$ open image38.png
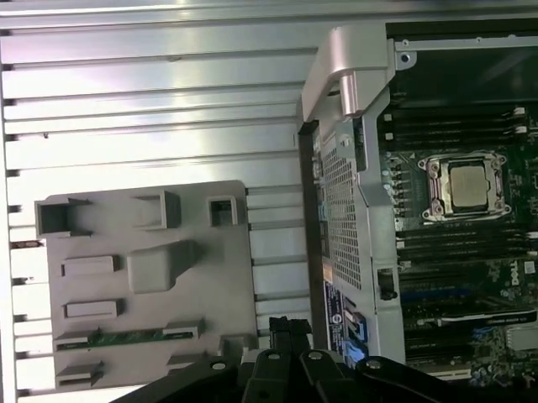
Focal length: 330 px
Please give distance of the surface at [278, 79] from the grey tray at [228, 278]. 9 inches
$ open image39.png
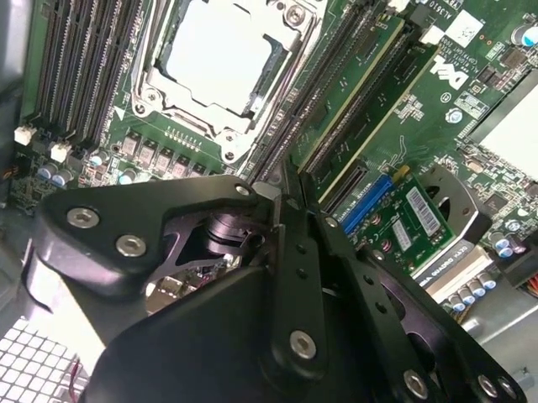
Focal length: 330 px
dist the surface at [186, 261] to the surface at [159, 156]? 4 inches
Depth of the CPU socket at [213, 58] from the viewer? 6 inches
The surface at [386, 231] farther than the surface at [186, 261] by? 3 inches
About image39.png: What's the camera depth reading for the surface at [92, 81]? 7 inches
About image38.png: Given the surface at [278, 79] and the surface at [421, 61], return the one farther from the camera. the surface at [278, 79]
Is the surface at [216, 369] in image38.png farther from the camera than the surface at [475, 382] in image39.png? yes
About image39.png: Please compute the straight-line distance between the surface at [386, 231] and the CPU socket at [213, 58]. 5 inches
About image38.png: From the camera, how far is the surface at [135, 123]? 15 inches
